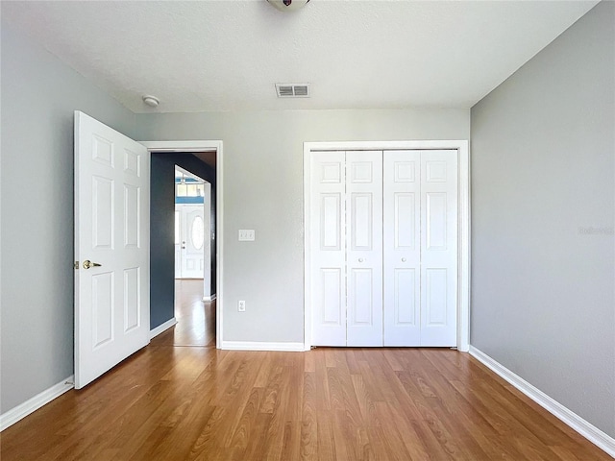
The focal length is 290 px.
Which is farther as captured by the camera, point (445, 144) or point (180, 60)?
point (445, 144)

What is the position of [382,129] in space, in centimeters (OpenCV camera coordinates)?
(74, -99, 285)

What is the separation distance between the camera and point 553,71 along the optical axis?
6.09ft

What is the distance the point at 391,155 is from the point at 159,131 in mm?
2330

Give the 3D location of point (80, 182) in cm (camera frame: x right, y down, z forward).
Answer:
(-160, -34, 206)

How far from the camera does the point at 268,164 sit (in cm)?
287

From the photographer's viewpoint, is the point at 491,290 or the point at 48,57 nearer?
the point at 48,57

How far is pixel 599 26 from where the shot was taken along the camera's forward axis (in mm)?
1562

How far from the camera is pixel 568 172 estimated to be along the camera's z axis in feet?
5.75

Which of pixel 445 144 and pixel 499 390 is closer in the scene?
pixel 499 390

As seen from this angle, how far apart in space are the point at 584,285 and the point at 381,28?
1887mm

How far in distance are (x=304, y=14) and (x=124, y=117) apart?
208cm

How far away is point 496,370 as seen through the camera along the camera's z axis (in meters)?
2.39

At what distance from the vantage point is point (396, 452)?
1482mm

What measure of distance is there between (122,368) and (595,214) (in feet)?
11.4

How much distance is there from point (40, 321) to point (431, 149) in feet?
11.2

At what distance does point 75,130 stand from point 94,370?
1.76 m

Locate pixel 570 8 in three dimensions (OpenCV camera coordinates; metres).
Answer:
(1.42, -1.20, 1.58)

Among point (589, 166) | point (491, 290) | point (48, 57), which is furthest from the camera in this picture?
point (491, 290)

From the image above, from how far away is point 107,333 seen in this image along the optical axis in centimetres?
234

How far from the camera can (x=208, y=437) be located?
1.60 metres

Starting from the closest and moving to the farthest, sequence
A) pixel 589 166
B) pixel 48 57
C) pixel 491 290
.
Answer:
pixel 589 166, pixel 48 57, pixel 491 290

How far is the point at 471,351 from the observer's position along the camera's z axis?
279 centimetres
